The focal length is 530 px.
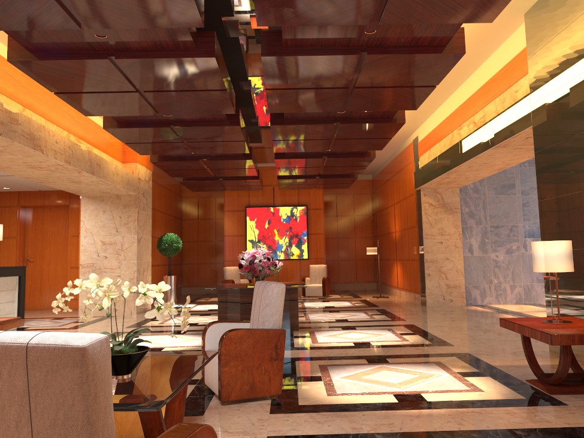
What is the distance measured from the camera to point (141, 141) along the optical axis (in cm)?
929

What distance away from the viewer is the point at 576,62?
216 inches

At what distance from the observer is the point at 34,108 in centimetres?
806

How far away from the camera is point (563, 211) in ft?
19.3

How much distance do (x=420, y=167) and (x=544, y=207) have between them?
6.25 meters

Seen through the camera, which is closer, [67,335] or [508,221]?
[67,335]

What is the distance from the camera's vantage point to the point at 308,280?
16.3m

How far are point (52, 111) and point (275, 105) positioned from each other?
13.0 ft

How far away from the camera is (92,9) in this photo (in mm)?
4407

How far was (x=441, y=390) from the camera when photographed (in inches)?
183

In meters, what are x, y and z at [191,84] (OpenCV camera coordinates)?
(-1.20, -1.62, 6.34)

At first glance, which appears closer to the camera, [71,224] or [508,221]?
[508,221]

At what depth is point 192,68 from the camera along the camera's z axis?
19.1 feet

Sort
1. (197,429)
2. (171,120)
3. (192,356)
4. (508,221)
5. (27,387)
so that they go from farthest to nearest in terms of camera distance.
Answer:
1. (508,221)
2. (171,120)
3. (192,356)
4. (197,429)
5. (27,387)

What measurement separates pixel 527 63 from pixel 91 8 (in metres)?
5.14

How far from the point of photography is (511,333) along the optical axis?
784 cm

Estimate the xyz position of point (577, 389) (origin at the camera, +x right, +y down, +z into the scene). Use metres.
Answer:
(2.39, 1.43, 4.49)

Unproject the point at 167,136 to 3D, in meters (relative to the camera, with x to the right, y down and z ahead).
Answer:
(-2.12, -1.40, 9.02)

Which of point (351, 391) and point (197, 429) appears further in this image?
point (351, 391)

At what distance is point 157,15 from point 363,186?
1537cm

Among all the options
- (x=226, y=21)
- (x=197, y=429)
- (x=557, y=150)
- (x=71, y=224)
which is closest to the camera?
(x=197, y=429)

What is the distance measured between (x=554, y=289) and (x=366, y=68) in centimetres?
333

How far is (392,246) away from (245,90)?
8.06m
